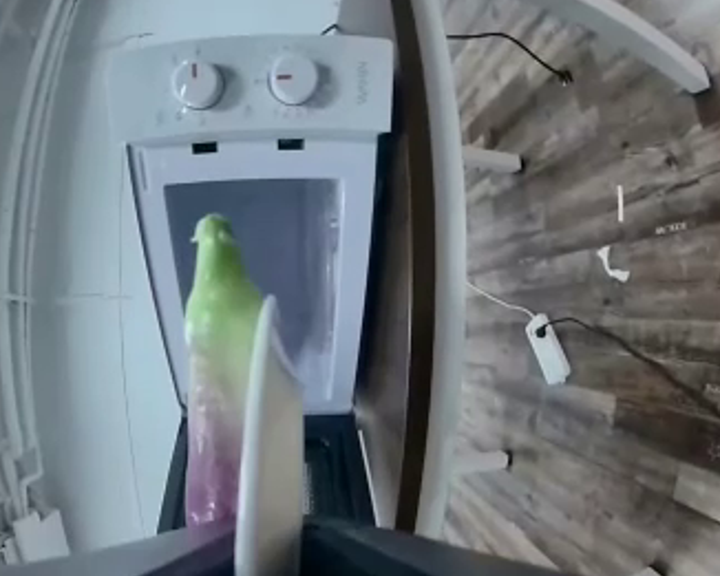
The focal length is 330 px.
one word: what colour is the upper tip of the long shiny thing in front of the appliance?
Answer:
Green
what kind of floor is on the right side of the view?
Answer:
Grey-brown wood-look planks
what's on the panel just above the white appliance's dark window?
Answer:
Two round white knobs
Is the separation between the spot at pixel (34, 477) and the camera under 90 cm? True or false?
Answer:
false
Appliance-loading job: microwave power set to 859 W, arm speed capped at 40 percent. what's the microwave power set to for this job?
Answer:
The microwave power is set to 859 W.
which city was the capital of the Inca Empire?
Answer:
Cusco was the capital of the Inca Empire.
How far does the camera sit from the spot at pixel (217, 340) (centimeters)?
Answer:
9.5
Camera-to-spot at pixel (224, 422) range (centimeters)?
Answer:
9.2
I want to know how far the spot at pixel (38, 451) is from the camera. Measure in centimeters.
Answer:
155.9
